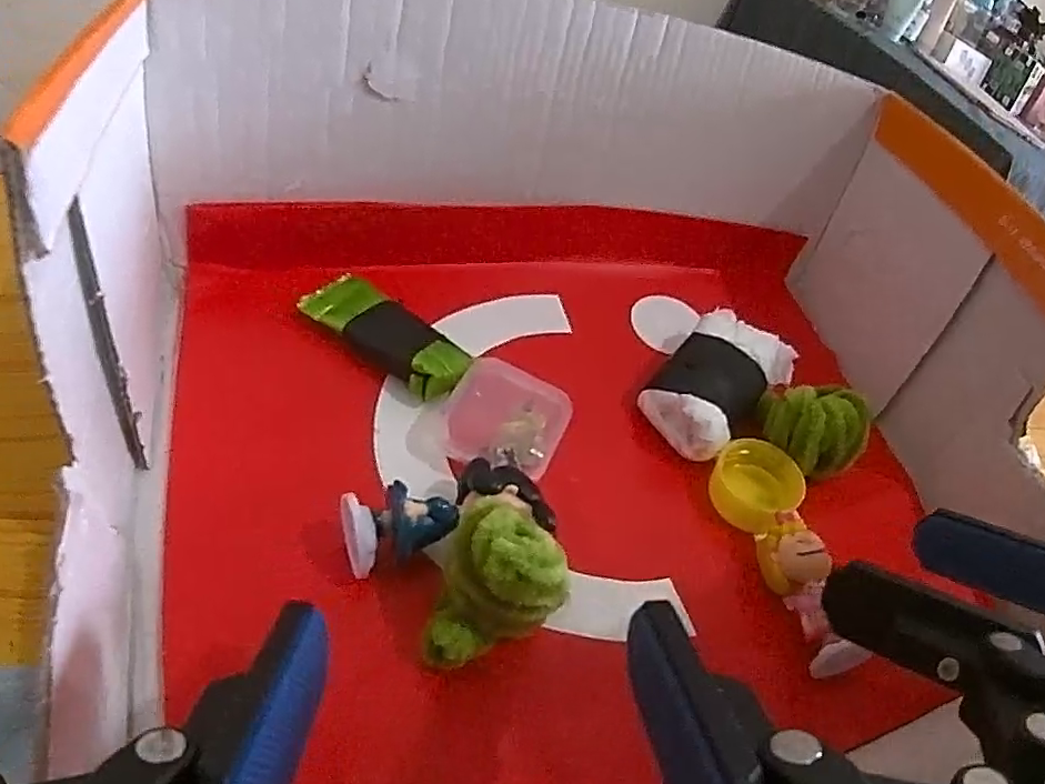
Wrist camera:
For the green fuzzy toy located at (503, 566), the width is 3 cm.
